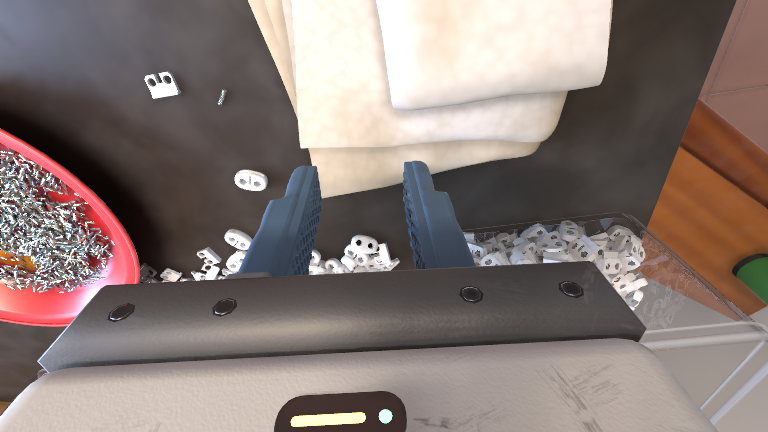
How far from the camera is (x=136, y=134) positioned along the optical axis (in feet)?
0.787

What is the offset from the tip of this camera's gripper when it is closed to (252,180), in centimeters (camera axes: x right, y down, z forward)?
(-8.6, -1.0, 9.3)

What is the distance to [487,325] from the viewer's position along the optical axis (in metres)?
0.065

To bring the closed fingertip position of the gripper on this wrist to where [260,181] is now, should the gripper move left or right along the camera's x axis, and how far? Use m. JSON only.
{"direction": "left", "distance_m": 0.081}

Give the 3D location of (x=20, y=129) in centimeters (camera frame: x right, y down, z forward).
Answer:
(-24.6, -5.8, 23.6)

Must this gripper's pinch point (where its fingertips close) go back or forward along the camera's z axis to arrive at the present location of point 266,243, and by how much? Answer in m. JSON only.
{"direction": "back", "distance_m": 0.054}

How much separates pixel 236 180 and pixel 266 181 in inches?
0.83

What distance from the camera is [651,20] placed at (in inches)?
8.07

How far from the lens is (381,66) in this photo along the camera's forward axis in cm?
19.7

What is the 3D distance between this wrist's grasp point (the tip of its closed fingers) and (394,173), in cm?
8.4

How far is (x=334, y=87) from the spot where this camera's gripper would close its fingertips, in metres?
0.072

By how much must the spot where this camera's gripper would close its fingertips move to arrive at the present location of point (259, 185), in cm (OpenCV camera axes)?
(-8.4, -0.8, 10.2)

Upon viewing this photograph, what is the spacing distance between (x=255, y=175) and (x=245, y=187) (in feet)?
0.044

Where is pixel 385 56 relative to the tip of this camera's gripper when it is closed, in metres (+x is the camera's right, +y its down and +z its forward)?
(0.011, -0.068, 0.020)

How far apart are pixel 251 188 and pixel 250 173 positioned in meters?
0.012

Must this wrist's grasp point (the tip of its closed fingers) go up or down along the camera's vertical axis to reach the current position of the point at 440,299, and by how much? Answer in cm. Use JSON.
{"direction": "down", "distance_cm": 3.3}

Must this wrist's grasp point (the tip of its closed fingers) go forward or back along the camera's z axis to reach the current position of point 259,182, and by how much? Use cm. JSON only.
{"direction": "forward", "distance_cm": 10.2}

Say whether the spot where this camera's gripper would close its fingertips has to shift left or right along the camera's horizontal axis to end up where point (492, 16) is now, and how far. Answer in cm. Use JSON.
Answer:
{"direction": "right", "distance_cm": 6.4}

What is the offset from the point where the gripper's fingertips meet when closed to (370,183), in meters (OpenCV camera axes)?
(0.001, -0.007, 0.080)

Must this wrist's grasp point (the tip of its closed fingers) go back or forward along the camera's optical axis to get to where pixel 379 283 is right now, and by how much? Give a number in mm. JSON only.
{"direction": "back", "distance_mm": 88}
